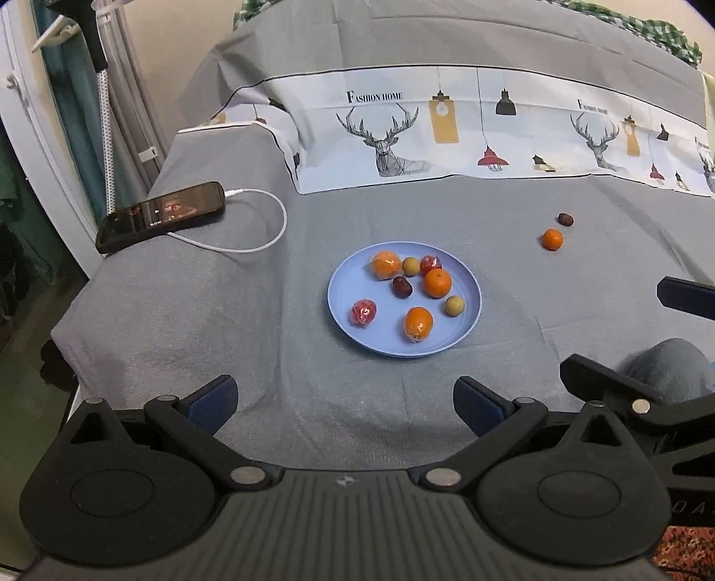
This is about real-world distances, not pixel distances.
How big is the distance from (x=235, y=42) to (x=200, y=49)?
9.98 inches

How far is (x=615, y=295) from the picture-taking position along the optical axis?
0.40 m

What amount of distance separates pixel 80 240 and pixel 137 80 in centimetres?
54.0

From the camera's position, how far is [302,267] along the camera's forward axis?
0.50m

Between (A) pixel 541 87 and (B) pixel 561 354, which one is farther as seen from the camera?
(A) pixel 541 87

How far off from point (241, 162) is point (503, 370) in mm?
447

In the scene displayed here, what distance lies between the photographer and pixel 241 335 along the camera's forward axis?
314mm

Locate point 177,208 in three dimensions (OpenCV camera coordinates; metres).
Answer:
(-0.196, -0.103, 0.336)

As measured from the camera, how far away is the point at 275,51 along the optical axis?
0.57 meters

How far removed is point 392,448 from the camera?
324 millimetres

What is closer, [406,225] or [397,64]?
[406,225]

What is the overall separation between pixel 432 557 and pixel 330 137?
755mm

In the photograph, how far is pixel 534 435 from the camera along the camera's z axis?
7.8cm

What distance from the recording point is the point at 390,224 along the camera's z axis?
559 millimetres

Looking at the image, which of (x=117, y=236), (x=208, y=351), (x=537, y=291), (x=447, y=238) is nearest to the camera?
(x=208, y=351)

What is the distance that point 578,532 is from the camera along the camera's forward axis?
36 mm

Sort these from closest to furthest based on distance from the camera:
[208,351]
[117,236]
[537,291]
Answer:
1. [208,351]
2. [117,236]
3. [537,291]

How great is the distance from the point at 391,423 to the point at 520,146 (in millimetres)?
721

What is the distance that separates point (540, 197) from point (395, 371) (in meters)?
0.50

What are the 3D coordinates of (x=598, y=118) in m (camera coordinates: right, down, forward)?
(0.686, -0.495, 0.615)

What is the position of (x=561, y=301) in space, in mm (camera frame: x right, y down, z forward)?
(306, 5, 408)

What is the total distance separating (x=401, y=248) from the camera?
485 mm

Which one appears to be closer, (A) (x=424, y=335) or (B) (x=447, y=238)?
(A) (x=424, y=335)
